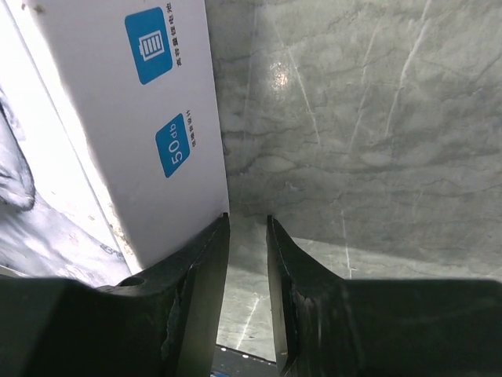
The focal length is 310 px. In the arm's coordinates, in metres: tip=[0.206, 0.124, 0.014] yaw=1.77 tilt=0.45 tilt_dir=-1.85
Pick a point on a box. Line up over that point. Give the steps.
Box: pixel (107, 82)
Spot straight below the gripper: (250, 218)
Offset right in the image ≈ -0.018 m
Offset up in the image ≈ 0.080 m
Image right, in the arm's axes = (cos(yaw), sin(yaw)) = (cos(1.77), sin(1.77)) = (-0.198, 0.980)
Image up, in the arm's axes = (-sin(yaw), cos(yaw)) = (-0.980, -0.198)
Move = offset right × image right + offset up × image up = -0.018 × (-0.198, 0.980) + 0.080 × (-0.980, -0.198) = (-0.075, -0.033) m
Target = tip + move = (0.206, 0.124) + (-0.075, -0.033) = (0.131, 0.091) m
Length of the move = √((-0.075)² + (-0.033)²) = 0.082 m
Lined up before the move (within 0.02 m)? 0.082 ≥ 0.02, so no
